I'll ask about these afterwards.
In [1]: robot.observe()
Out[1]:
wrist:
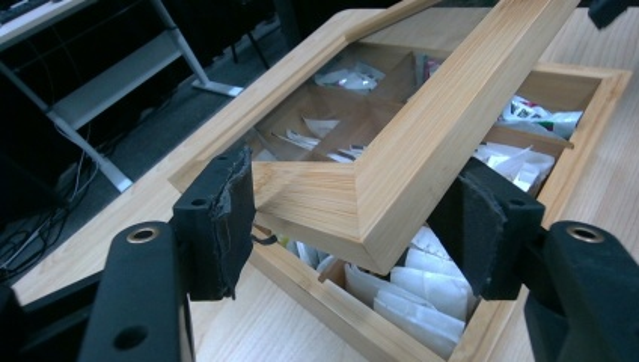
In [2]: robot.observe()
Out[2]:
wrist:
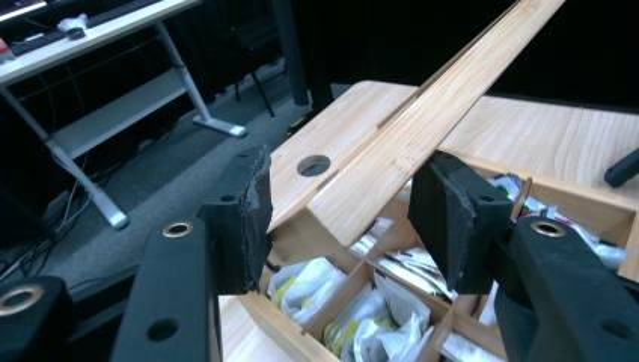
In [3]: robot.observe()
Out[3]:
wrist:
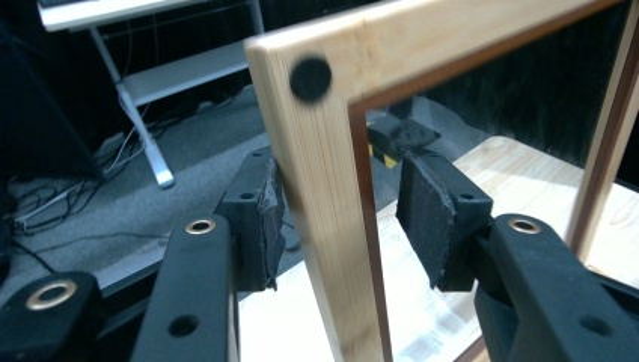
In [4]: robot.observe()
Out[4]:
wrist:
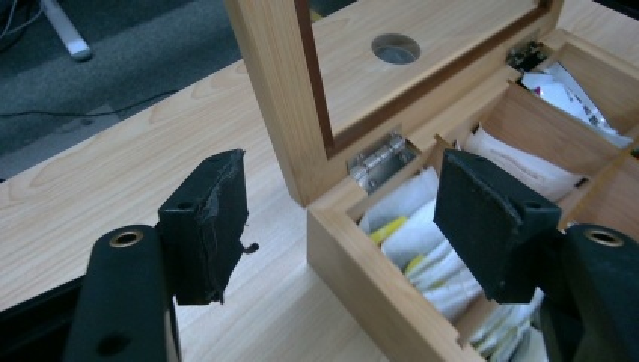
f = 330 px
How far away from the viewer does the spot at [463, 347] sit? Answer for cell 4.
11.9 centimeters.
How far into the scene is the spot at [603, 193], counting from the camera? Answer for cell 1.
23.3 centimeters.
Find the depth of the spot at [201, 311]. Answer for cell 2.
5.0 centimeters.
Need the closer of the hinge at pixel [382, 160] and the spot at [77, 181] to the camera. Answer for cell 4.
The hinge at pixel [382, 160].
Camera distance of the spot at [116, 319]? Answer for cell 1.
4.8 centimeters.
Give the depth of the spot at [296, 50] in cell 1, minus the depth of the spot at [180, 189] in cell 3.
-95.0 centimeters.
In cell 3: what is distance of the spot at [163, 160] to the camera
160.9 centimeters.
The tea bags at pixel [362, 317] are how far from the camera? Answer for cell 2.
23.7 centimeters.
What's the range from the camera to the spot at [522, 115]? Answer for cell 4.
19.7 centimeters.
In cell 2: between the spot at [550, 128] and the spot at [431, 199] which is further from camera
The spot at [550, 128].
